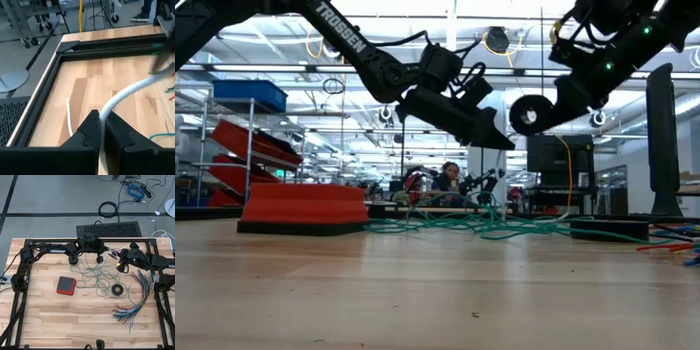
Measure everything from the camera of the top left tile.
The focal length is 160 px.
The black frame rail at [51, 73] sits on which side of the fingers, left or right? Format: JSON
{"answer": "left"}
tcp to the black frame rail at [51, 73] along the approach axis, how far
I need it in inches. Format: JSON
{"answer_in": 10.8}
